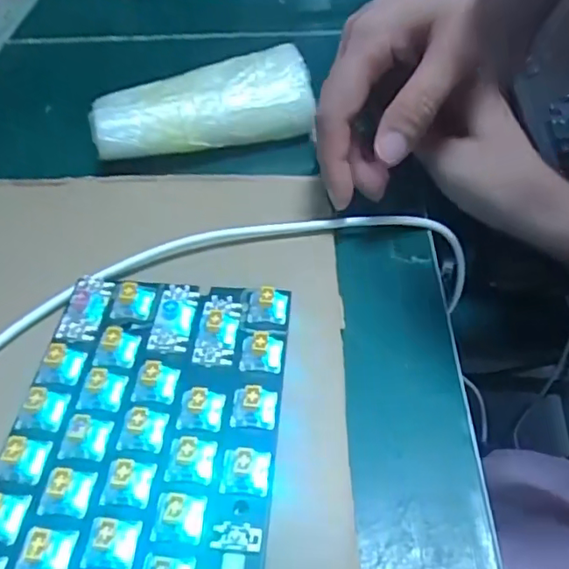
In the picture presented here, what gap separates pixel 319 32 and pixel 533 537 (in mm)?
397

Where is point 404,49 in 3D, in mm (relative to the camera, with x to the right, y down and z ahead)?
(53, -103, 247)

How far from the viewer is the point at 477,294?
2.017 ft

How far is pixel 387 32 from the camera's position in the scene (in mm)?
242

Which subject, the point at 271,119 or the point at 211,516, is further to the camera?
the point at 271,119

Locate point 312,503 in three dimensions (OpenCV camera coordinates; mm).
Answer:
(10, 77, 198)

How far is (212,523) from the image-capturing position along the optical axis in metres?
0.179

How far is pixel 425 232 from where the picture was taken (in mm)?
286

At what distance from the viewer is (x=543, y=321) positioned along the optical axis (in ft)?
1.948

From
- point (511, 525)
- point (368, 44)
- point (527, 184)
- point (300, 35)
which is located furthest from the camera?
point (300, 35)

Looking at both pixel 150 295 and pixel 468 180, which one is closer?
pixel 150 295

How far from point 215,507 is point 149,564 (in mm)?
26

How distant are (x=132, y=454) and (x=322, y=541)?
0.071m

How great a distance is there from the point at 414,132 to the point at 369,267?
0.065 m

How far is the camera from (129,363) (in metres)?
0.219

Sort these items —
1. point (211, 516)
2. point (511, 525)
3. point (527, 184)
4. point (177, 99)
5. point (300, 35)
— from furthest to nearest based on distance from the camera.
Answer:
1. point (300, 35)
2. point (511, 525)
3. point (177, 99)
4. point (527, 184)
5. point (211, 516)

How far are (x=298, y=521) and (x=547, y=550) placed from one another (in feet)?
0.798

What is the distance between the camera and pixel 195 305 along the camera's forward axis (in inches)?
9.43

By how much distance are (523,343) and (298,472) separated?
0.464m

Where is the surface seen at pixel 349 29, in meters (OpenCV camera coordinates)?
(0.028, -0.111, 0.246)

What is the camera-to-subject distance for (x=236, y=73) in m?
0.333

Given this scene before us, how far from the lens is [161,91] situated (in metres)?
0.326
